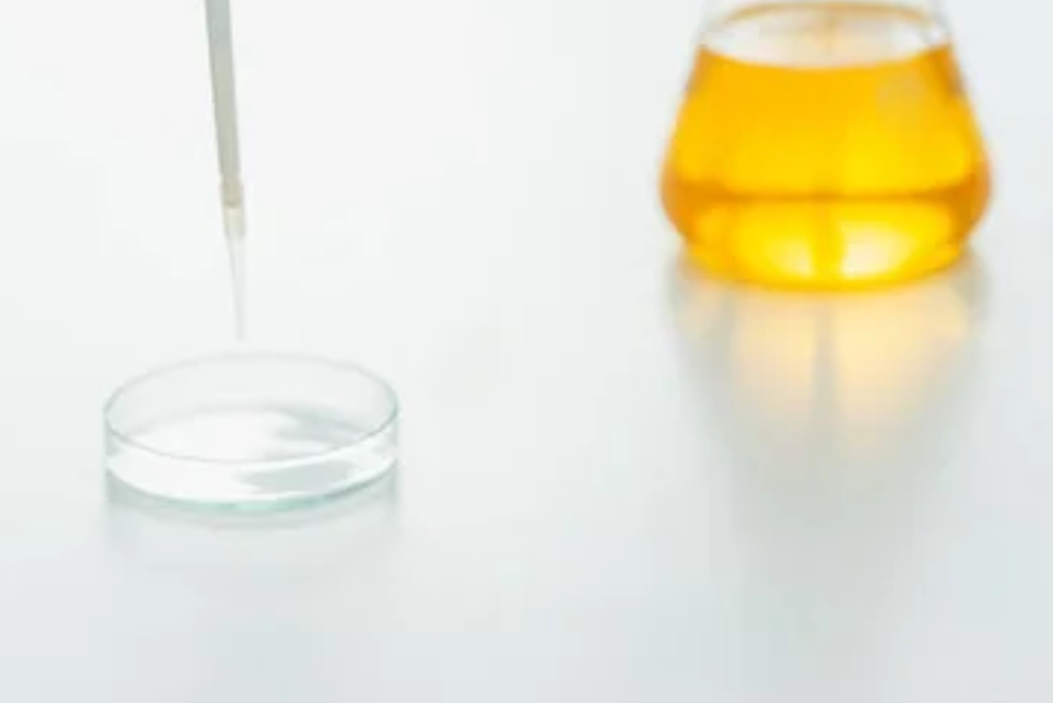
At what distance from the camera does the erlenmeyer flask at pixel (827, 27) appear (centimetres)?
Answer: 122.4
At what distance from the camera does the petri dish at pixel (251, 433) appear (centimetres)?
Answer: 113.1
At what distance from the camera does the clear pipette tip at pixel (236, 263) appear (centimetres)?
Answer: 114.2
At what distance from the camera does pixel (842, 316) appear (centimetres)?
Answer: 120.4
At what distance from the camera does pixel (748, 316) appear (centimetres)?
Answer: 120.4
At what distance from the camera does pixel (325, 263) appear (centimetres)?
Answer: 124.6
